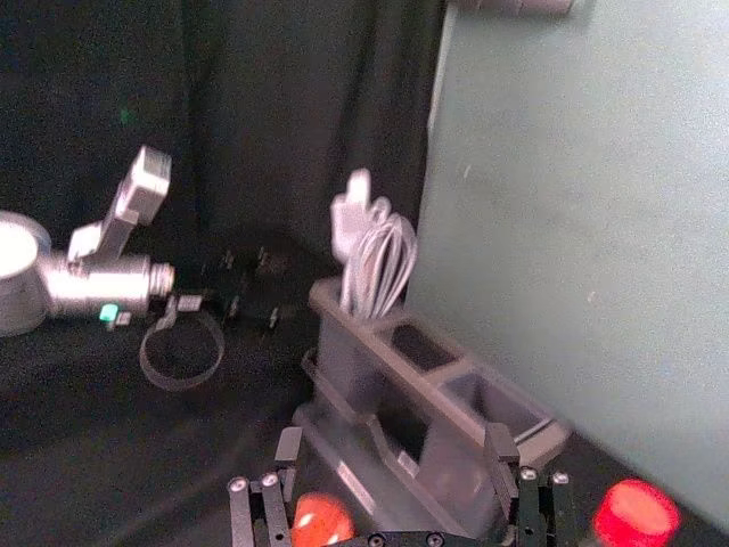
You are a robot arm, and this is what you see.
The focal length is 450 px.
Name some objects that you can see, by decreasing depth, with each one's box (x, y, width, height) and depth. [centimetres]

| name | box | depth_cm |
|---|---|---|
| gray plastic organizer | [294, 278, 276, 259] | 51.3 |
| white charging cable | [330, 170, 87, 150] | 38.7 |
| red bottle cap | [592, 480, 88, 67] | 21.9 |

